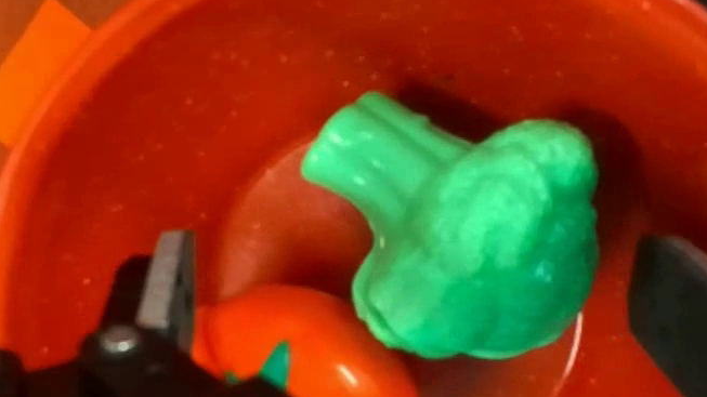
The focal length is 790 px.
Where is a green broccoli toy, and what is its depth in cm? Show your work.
Position in the image: (478, 269)
Endpoints: (427, 356), (461, 140)
Size in pixels = √((461 - 427)² + (356 - 140)²) = 219 px
Actual size ≈ 4.5 cm
Depth = focal length · actual size / size in pixels = 790 · 4.5 / 219 = 16.2 cm
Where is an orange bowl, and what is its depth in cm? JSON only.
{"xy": [454, 10], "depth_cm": 15.5}
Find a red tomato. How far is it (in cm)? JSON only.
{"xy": [348, 375], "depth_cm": 16.2}
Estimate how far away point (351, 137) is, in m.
0.17
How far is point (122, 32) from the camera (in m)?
0.15
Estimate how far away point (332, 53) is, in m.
0.17
